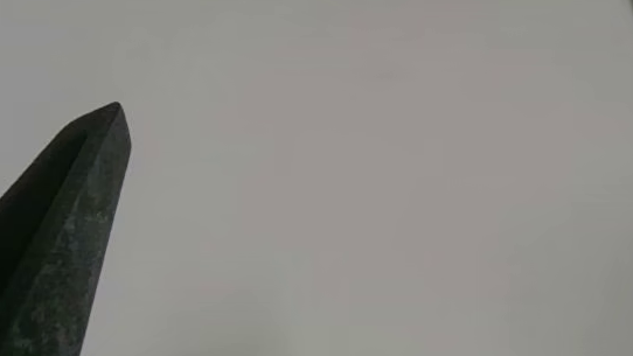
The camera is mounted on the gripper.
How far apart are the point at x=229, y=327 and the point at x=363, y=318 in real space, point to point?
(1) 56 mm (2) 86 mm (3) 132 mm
(1)
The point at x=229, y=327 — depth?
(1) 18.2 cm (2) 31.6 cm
(2)
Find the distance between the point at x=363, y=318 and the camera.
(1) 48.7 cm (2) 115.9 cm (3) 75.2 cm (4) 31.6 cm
(4)
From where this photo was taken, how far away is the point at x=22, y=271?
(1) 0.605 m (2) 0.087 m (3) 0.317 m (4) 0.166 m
(2)
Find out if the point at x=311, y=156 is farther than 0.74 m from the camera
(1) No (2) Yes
(1)
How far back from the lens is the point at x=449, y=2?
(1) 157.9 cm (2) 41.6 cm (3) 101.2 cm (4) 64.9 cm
(2)
